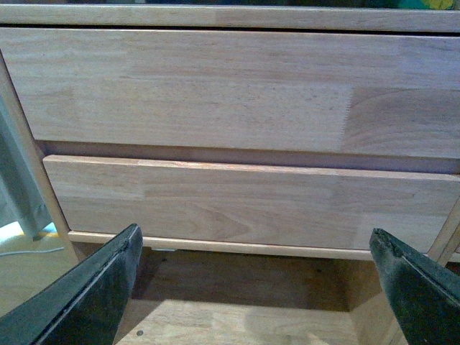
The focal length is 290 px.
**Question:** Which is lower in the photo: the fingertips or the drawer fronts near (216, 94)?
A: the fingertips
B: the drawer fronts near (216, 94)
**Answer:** A

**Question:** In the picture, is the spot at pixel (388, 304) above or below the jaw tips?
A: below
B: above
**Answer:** A

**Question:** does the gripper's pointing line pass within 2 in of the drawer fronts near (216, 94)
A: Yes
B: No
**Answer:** A

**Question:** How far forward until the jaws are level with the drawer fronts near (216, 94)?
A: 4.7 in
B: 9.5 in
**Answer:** B

